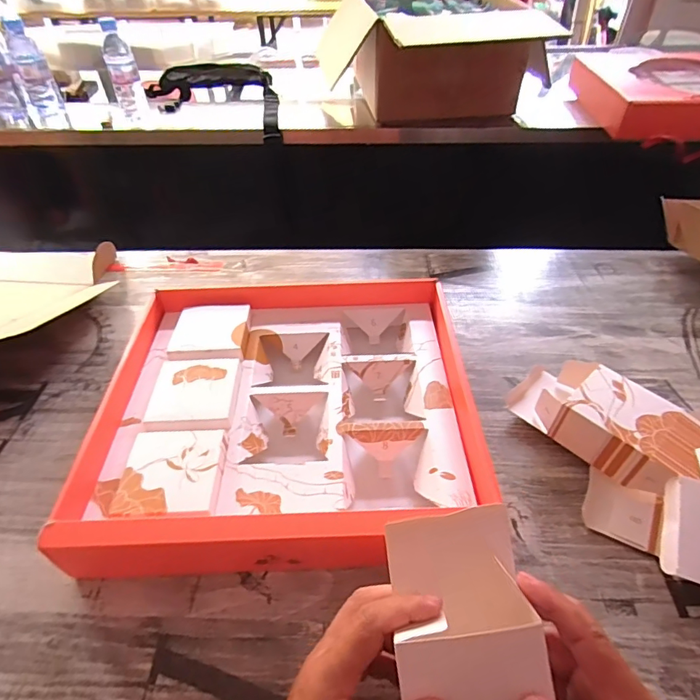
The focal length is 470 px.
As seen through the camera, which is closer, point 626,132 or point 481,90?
point 626,132

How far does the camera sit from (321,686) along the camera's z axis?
26.4 cm

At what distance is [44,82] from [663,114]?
126.4 centimetres

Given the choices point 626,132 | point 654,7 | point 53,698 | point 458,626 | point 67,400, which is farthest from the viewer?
point 654,7

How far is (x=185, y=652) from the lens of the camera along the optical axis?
37.3 centimetres

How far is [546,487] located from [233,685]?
0.326 metres

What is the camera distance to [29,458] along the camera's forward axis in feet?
1.679

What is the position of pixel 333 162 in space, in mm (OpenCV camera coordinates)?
(-73, -804, 2011)

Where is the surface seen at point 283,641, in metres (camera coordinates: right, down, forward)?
(-0.053, 0.234, 0.378)

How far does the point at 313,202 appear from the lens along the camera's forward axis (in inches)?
84.71

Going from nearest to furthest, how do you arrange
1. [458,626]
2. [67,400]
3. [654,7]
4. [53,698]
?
[458,626]
[53,698]
[67,400]
[654,7]

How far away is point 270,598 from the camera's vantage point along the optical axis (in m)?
0.398

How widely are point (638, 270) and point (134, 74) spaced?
40.95 inches

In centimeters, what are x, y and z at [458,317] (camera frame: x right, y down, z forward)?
(15.1, -4.6, 65.4)

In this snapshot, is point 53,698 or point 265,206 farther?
point 265,206

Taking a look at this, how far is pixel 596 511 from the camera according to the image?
0.441 meters

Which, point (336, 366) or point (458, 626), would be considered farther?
point (336, 366)

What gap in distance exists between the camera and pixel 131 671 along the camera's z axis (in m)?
0.363

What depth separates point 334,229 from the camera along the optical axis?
2.165m

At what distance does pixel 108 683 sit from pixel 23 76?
1224 millimetres

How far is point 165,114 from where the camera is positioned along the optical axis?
107.7cm

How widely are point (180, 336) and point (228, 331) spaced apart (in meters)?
0.057

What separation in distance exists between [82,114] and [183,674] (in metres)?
1.202
